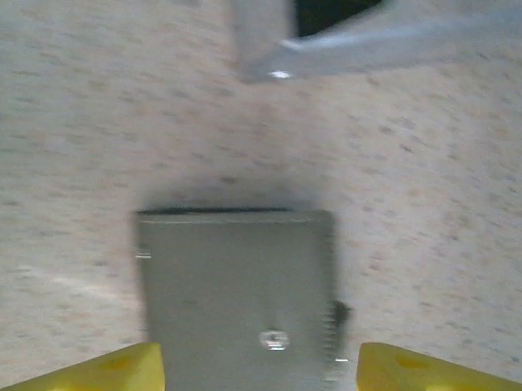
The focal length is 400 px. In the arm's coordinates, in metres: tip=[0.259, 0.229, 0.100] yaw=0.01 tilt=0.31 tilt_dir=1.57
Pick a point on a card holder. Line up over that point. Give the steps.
Card holder: at (246, 317)
Going straight down, the gripper lands at: (258, 276)
Offset right in the image ≈ -0.004 m
Offset up in the image ≈ -0.018 m
Image right, in the arm's axes = (cos(yaw), sin(yaw)) = (cos(0.01), sin(0.01)) = (1.000, 0.010)
Image up, in the arm's axes = (-sin(yaw), cos(yaw)) = (-0.010, 1.000)
Move = offset right · image right + offset up · image up = -0.004 · (1.000, 0.010) + (-0.018) · (-0.010, 1.000) = (-0.004, -0.018) m
New position = tip + move = (0.259, 0.229) + (-0.004, -0.018) = (0.255, 0.211) m
Distance to move = √((-0.004)² + (-0.018)²) = 0.018 m
Lined up already (within 0.02 m)? 0.018 < 0.02, so yes
